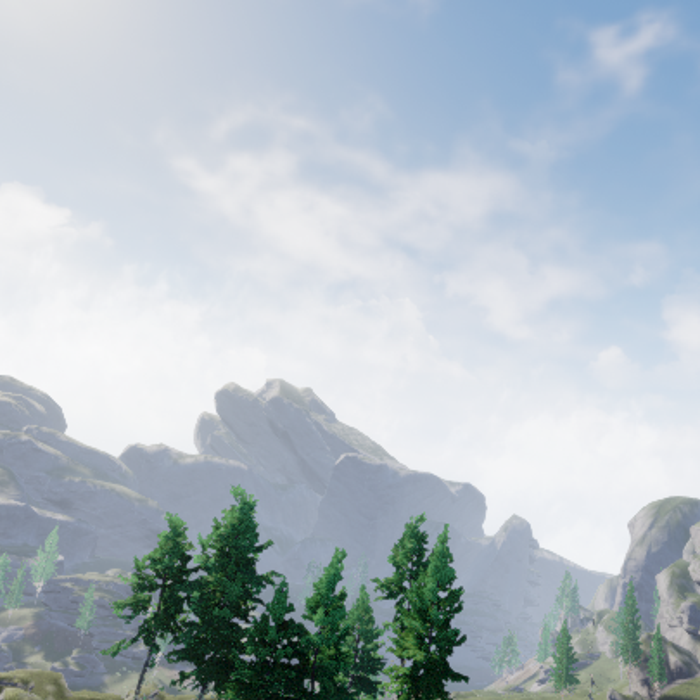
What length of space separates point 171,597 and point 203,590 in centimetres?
162

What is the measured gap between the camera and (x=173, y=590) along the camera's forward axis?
31.8 m

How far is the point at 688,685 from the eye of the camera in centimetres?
6932

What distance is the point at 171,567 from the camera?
105 feet

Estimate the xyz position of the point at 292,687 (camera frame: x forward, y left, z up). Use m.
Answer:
(25.30, 2.41, -15.58)

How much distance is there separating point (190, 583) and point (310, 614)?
7.31m

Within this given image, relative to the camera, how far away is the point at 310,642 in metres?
25.8

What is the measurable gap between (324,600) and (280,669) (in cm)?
358

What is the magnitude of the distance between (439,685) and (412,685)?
2104mm

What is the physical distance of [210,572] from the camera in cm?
3024

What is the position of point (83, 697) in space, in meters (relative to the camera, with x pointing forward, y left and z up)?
(59.78, 27.02, -36.45)

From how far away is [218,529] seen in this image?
32524mm

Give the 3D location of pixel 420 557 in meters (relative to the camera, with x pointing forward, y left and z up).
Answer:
(35.56, -4.89, -13.84)

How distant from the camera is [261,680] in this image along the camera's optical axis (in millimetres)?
25779

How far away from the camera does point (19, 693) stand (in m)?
31.4

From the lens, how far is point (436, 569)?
30968 mm

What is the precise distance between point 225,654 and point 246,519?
7.33 metres
